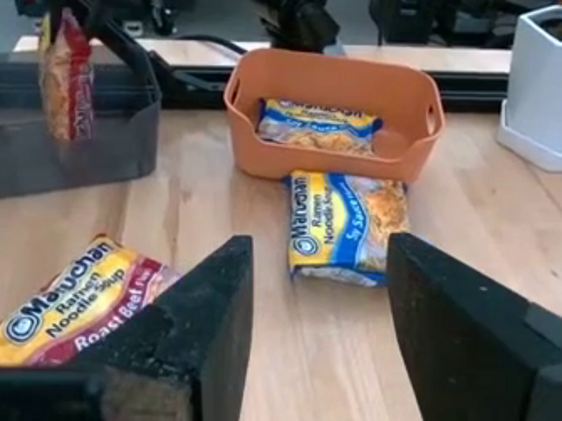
Operator: As the camera sees it, how much left or right, up or down, and forward or back does the grey tray at <46, 133> need to travel to get to the packet at <67, 76>?
(A) right by 0.02 metres, down by 0.05 metres, back by 0.00 metres
(B) right by 0.02 metres, up by 0.05 metres, back by 0.00 metres
Robot: (B) right by 0.02 metres, up by 0.05 metres, back by 0.00 metres
Operator: width of the packet at <67, 76> less than 0.017 metres?
(A) No
(B) Yes
Robot: (A) No
